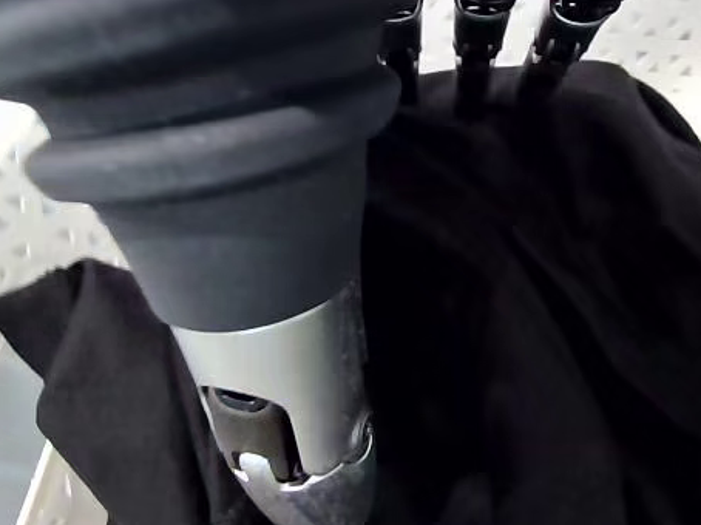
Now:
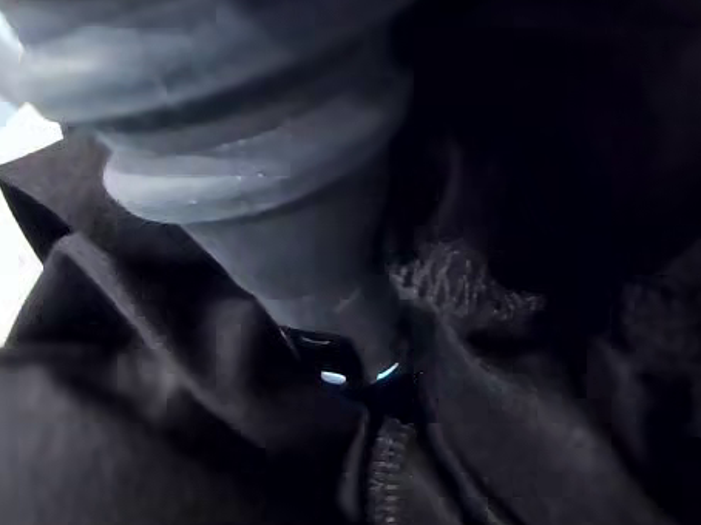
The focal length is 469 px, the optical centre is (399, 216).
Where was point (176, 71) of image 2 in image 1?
moved
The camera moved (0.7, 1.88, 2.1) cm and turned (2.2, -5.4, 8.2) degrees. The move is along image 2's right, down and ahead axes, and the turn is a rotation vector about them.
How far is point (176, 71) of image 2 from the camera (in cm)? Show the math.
Match in image 1: it moved, so can't triangulate
Estimated depth ≈ 4.7 cm
